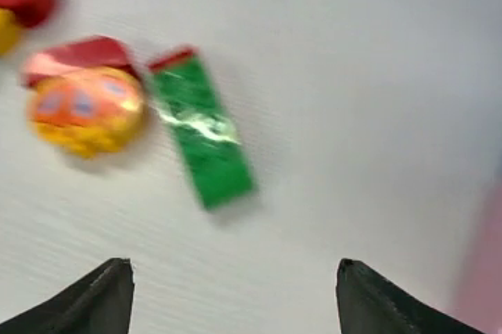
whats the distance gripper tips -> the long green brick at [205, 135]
15 cm

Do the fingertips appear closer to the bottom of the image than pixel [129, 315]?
no

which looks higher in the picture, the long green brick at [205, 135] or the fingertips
the long green brick at [205, 135]

